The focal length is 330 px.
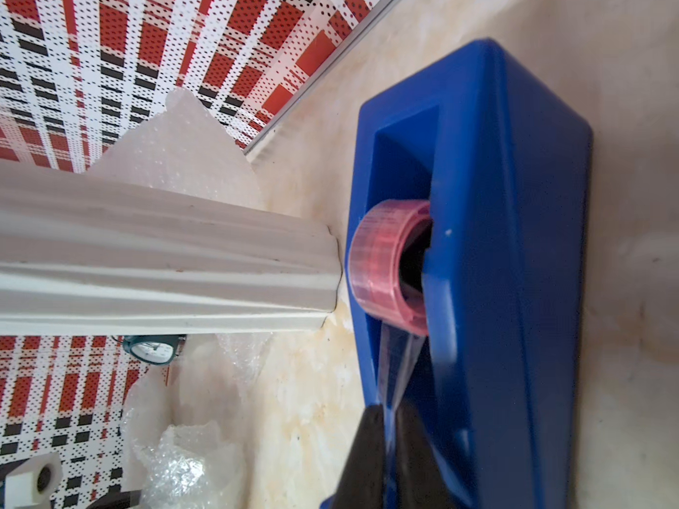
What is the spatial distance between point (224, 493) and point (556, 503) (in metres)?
0.310

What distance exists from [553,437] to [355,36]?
305 millimetres

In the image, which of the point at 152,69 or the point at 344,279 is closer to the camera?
the point at 344,279

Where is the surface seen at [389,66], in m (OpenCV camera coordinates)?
(0.037, -0.127, 0.232)

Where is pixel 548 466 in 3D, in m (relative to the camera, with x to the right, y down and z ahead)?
(0.061, 0.058, 0.090)

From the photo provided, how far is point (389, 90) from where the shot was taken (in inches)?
4.34

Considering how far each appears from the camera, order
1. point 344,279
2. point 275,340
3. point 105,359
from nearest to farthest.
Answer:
point 344,279
point 275,340
point 105,359

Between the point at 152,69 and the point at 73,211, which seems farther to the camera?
the point at 152,69

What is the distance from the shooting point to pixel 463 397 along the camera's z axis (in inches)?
3.07

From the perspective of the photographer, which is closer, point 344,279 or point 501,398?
point 501,398

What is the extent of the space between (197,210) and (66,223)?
57mm

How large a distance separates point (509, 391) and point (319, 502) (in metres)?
0.201

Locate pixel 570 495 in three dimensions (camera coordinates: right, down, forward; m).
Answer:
(0.078, 0.076, 0.104)

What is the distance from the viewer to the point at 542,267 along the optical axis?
0.088m

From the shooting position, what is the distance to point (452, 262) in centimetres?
7.6

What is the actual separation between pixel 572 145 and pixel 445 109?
0.156ft

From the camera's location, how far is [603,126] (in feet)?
0.349

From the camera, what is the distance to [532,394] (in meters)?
0.087

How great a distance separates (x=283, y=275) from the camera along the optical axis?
22.0 cm

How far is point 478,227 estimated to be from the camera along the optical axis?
7.7cm

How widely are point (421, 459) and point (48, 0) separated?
483 mm

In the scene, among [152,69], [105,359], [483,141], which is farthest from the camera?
[105,359]

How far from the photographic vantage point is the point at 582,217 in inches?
3.97
